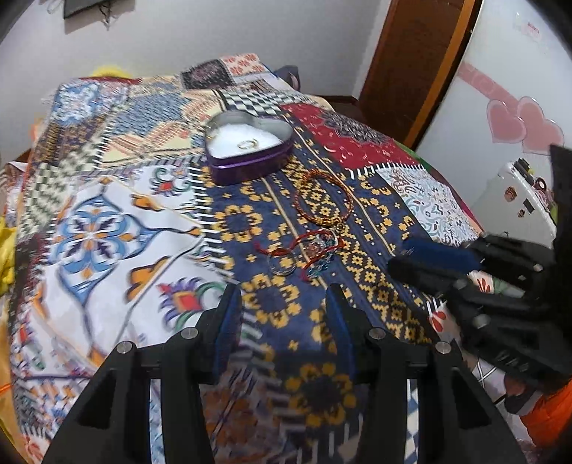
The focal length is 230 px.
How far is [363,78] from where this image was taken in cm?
171.8

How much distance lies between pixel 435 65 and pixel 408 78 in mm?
290

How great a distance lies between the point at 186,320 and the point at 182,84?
715mm

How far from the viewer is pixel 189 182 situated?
0.705 ft

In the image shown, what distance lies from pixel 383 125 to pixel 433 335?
207.5cm

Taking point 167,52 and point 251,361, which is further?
point 167,52

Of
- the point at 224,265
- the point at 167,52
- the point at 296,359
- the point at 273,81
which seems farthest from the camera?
the point at 167,52

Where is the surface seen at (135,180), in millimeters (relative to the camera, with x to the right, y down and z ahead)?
(-154, -53, 193)

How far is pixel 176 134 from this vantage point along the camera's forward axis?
243 mm

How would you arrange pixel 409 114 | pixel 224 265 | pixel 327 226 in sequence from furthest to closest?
pixel 409 114 → pixel 327 226 → pixel 224 265

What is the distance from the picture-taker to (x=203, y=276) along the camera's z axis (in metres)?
0.14

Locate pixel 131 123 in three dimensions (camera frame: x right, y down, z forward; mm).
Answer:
(-214, -151, 238)

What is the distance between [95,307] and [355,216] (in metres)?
0.21

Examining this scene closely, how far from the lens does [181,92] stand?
0.30 metres

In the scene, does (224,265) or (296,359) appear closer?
(296,359)

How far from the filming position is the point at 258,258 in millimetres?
171

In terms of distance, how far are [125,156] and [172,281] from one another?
0.19 metres

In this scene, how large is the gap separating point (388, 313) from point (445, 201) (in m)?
0.19

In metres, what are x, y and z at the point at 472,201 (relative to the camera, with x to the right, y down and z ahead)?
(0.870, -0.143, 0.793)

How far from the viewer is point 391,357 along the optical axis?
63mm

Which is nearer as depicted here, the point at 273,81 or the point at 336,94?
the point at 273,81

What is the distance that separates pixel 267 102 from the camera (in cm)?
34.6

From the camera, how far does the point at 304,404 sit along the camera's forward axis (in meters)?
0.10
